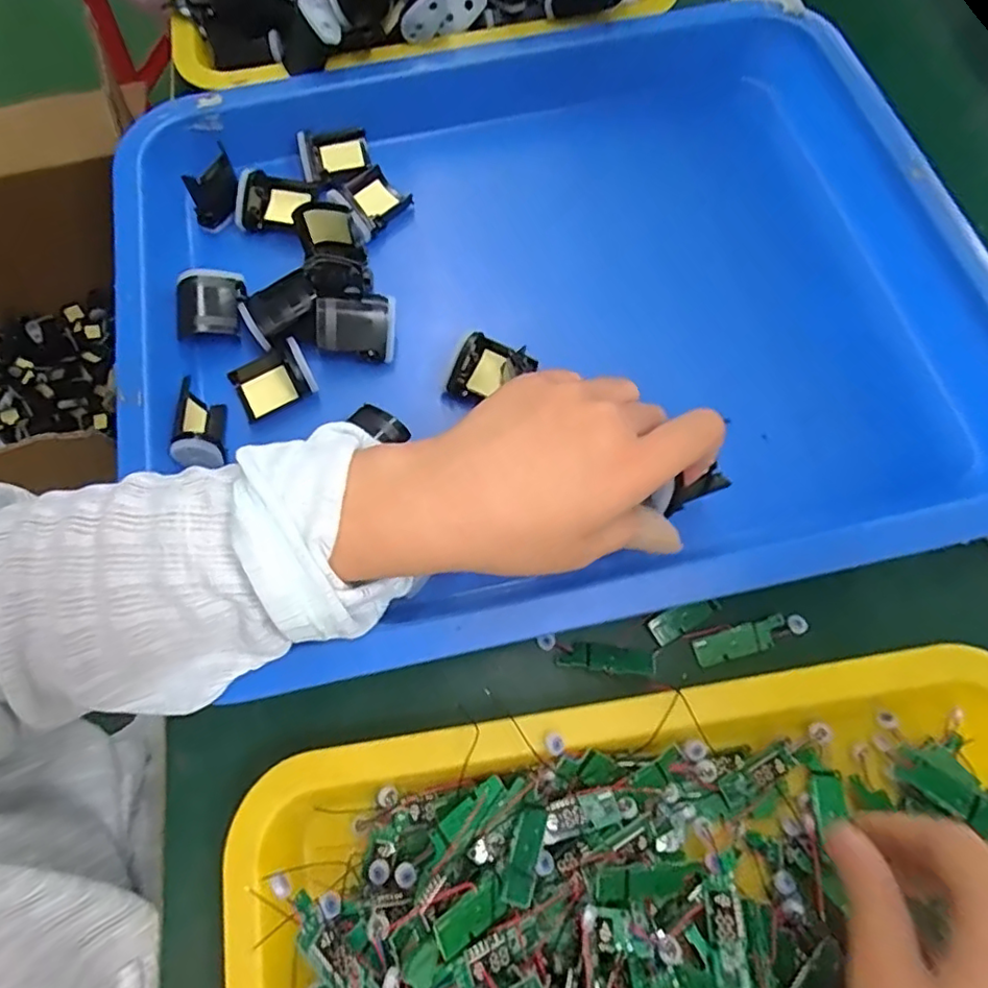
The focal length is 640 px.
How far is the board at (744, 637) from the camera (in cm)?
29.1
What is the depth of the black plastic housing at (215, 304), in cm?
35.0
